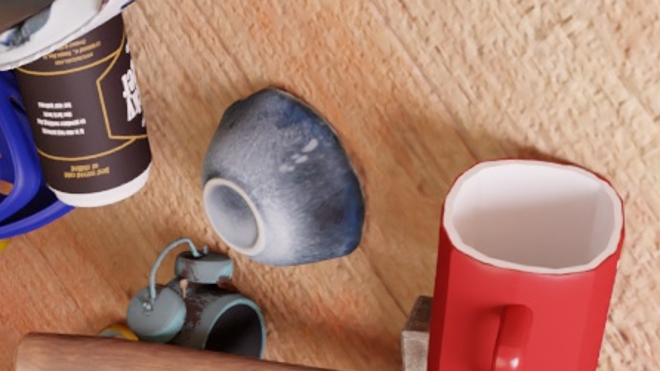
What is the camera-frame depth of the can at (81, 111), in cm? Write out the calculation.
Opposite edges: (68, 43), (115, 202)
Physical size parallel to the image plane ~ 10.3 cm
Size in pixels = sqrt((115 - 68)**2 + (202 - 43)**2) = 166 px
Focal length ~ 1360 px
Depth = focal length * physical size / size in pixels = 1360 * 10.3 / 166 = 84.4 cm
